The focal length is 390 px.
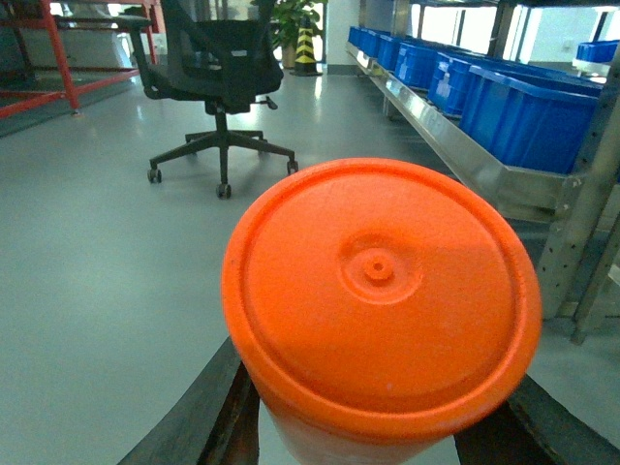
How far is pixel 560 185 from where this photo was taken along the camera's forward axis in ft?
2.599

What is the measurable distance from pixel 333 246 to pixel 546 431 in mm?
46

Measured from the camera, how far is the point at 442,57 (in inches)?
52.35

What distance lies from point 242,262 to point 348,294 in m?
0.018

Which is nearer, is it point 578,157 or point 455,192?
point 455,192

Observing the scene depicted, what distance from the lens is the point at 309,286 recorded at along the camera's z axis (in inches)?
2.43

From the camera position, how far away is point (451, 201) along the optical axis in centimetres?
6.6

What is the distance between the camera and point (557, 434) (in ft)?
0.203

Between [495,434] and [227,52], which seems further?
[227,52]

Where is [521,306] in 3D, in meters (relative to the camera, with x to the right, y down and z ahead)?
(0.032, 0.011, 0.061)

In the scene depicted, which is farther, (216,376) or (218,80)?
(218,80)

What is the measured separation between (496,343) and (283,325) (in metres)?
0.033

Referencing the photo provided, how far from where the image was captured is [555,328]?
916 mm

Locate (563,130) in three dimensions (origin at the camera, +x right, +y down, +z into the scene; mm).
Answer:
(492, -220, 773)

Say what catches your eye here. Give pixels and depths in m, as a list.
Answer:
- orange-lidded cylindrical container (378, 292): 0.062 m

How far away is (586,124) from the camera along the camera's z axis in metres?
0.761

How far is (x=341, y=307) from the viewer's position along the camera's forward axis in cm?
6.1

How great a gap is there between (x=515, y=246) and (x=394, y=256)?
20 mm
